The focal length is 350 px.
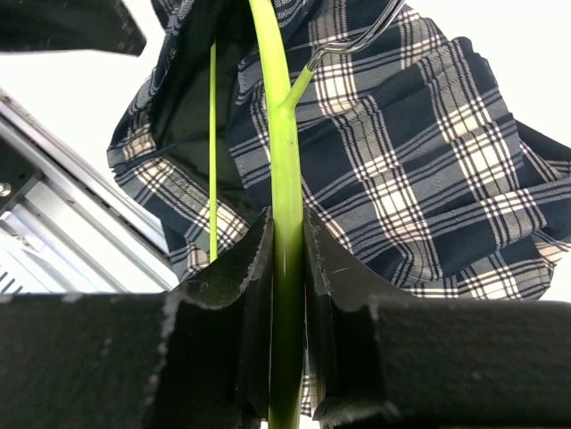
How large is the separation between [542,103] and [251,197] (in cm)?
28.0

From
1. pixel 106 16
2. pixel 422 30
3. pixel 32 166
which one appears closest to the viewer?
pixel 106 16

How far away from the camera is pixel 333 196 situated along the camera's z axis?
0.899 feet

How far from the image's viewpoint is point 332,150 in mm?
271

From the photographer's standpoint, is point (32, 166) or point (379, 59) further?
point (32, 166)

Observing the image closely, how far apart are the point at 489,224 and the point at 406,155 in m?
0.08

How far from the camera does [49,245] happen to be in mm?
342

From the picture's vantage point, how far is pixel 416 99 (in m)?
0.27

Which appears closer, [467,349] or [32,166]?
[467,349]

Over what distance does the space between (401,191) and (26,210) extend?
353mm

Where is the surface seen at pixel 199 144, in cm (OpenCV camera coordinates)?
(-7.4, -6.1, 28.7)

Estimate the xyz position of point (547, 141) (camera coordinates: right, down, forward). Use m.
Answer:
(0.201, -0.062, 0.281)

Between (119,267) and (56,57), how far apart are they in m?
0.25

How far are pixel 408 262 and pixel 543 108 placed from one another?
202 mm

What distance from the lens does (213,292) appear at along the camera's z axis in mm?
76

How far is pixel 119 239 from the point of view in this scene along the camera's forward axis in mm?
349

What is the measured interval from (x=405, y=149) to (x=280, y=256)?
0.603 feet

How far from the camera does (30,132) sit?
1.193 feet

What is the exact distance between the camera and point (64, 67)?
390mm

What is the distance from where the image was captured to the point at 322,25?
0.27m

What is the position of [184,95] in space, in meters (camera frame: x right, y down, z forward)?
(-0.087, -0.101, 0.288)

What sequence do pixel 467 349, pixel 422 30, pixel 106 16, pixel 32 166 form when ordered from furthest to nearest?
1. pixel 32 166
2. pixel 422 30
3. pixel 106 16
4. pixel 467 349

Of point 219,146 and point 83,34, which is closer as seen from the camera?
point 83,34
